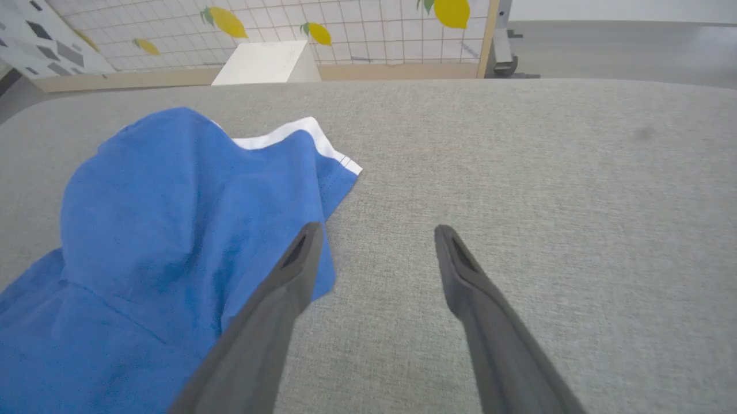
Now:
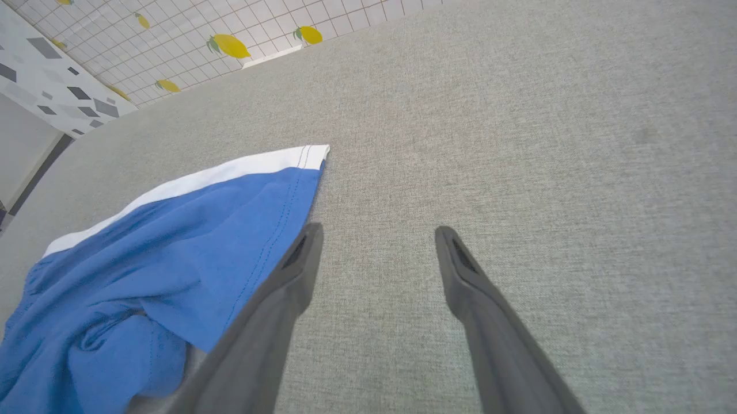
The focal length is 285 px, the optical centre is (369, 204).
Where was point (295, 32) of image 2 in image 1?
[302, 26]
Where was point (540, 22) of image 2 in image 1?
[592, 163]
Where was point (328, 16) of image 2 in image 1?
[342, 19]
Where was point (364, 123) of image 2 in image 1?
[388, 241]
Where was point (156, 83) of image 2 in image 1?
[134, 40]
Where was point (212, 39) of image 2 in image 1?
[207, 10]
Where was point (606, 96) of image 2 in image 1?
[654, 296]
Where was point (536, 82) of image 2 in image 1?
[585, 251]
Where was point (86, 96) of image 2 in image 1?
[48, 36]
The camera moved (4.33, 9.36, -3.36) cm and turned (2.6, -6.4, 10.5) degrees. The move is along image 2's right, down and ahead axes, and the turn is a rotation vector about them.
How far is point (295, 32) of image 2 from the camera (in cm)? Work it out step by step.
In image 1: (302, 26)
Lens distortion: small
Without the rotation = (302, 26) rotated by (-2.6, 6.4, -10.5) degrees = (308, 59)
Parallax in y = 59 - 32 = 27 px
Pixels from centre = 59 - 204 = -145 px
Depth = (focal length × move down - pixels from centre × move ahead) / parallax = (285 × 9.36 - (-145) × (-3.36)) / 27 = (2667.6 - 487.2) / 27 = 2180.4 / 27 = 80.8 cm
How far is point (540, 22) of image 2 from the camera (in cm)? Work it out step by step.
In image 1: (592, 163)
Lens distortion: small
Without the rotation = (592, 163) rotated by (-2.6, 6.4, -10.5) degrees = (634, 126)
Parallax in y = 126 - 22 = 104 px
Pixels from centre = 126 - 204 = -78 px
Depth = (focal length × move down - pixels from centre × move ahead) / parallax = (285 × 9.36 - (-78) × (-3.36)) / 104 = (2667.6 - 262.08) / 104 = 2405.52 / 104 = 23.1 cm
